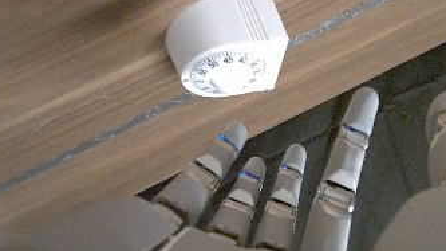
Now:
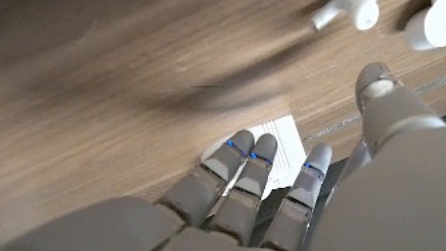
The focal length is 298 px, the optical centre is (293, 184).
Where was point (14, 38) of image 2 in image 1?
out of view
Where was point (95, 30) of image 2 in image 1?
out of view
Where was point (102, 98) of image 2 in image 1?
out of view
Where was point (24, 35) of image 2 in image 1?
out of view
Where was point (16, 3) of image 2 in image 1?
out of view
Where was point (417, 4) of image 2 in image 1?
out of view
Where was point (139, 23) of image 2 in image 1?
out of view
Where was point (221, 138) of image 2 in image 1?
out of view
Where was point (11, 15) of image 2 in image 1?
out of view
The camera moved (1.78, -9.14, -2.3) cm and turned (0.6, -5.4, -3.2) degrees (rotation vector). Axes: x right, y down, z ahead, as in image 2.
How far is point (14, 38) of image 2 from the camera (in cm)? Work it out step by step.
Match in image 1: out of view, so can't triangulate
Depth by eye ≈ 9.7 cm
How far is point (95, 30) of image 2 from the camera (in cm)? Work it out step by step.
Match in image 1: out of view, so can't triangulate
Depth by eye ≈ 10.6 cm
